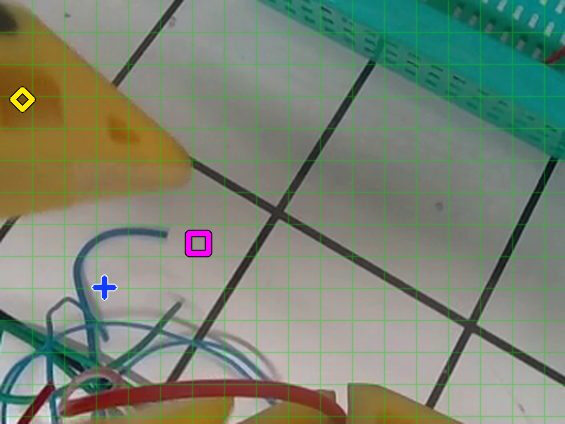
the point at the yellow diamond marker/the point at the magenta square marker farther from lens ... the point at the magenta square marker
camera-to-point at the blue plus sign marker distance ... 0.290 m
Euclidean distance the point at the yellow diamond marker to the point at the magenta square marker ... 0.196 m
